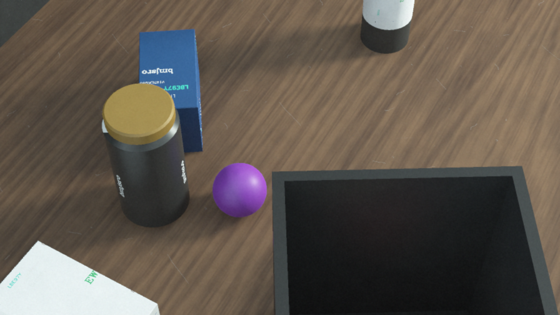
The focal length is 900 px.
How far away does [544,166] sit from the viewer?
1001mm

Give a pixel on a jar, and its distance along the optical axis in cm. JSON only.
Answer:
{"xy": [146, 154], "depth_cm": 85.0}

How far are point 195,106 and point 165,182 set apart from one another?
103 mm

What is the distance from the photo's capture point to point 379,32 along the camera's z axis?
1.086 meters

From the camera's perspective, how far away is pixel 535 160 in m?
1.006

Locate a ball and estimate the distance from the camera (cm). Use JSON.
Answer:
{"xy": [239, 190], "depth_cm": 91.8}

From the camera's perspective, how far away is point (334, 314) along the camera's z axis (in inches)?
34.80

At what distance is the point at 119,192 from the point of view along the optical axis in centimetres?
92.5

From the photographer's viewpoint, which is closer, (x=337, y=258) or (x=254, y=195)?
(x=337, y=258)

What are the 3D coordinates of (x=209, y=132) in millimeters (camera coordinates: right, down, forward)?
(-81, -28, 1032)

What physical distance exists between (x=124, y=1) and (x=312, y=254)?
1.715ft

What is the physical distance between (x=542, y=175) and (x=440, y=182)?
31.6 centimetres

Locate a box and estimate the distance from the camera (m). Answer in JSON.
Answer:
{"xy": [176, 76], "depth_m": 0.983}

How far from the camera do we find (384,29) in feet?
3.543

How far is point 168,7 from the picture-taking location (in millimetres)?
1164

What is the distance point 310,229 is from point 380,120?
30.7cm

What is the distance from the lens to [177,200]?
0.930 meters

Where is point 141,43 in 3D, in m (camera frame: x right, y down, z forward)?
(-0.155, -0.128, 1.015)

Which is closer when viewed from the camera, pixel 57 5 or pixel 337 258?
pixel 337 258

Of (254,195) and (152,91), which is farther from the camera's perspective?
(254,195)
